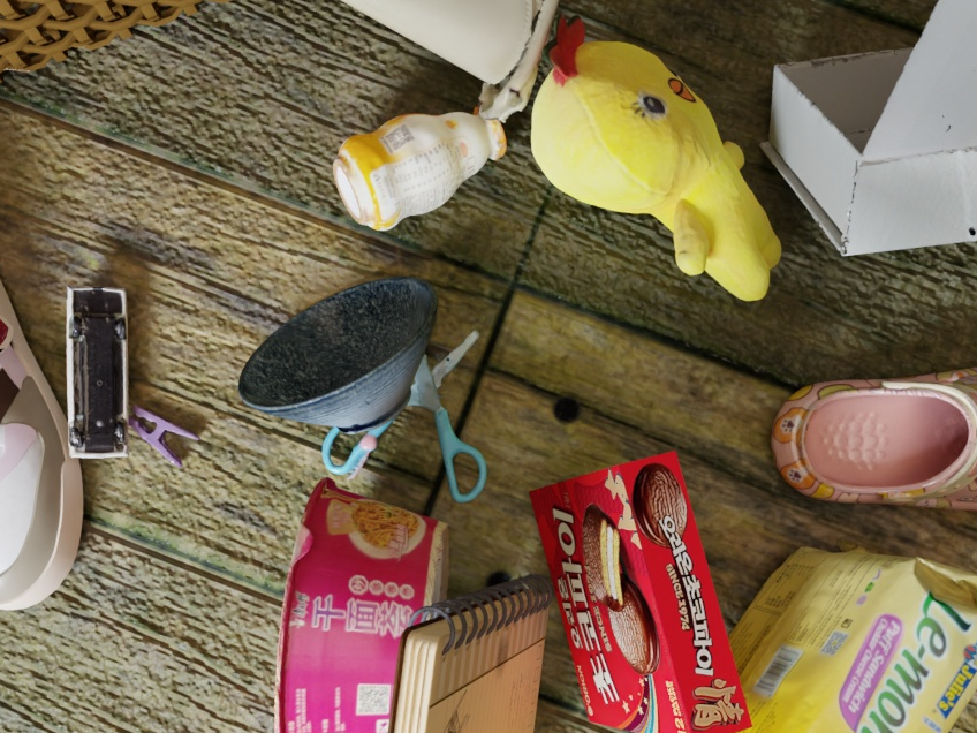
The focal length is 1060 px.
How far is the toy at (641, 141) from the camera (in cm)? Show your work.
Edge pixels: (536, 94), (780, 258)
True span ≈ 18.3 cm
Span in pixels = √((780 − 536)² + (258 − 94)²) = 294 px
Depth = focal length × true span ÷ span in pixels = 1060 × 18.3 ÷ 294 = 66.0 cm
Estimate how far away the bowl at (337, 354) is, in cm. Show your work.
Edge pixels: (250, 356), (425, 354)
True span ≈ 11.0 cm
Span in pixels = √((425 − 250)² + (356 − 354)²) = 175 px
Depth = focal length × true span ÷ span in pixels = 1060 × 11.0 ÷ 175 = 66.6 cm
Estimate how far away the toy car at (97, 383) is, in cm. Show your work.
Edge pixels: (97, 287), (97, 458)
True span ≈ 11.3 cm
Span in pixels = 458 − 287 = 171 px
Depth = focal length × true span ÷ span in pixels = 1060 × 11.3 ÷ 171 = 70.0 cm
